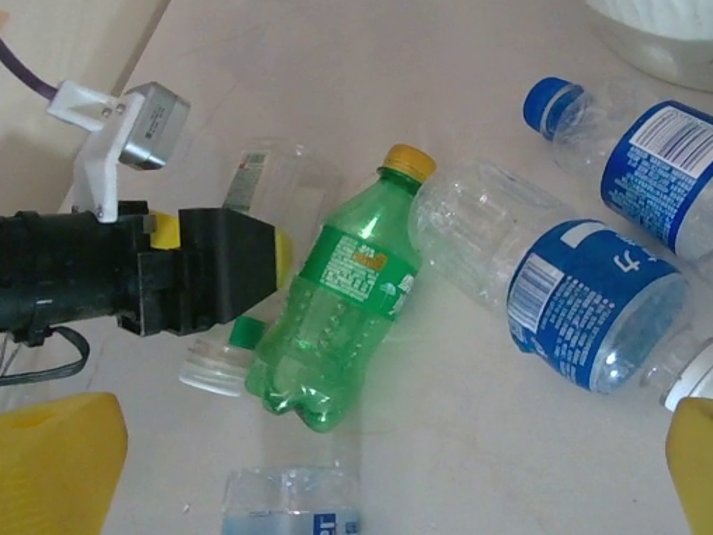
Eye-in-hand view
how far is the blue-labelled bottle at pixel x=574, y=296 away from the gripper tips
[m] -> 0.137
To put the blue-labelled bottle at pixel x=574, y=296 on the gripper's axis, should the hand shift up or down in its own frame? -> down
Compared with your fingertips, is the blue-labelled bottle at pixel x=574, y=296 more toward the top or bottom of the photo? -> top
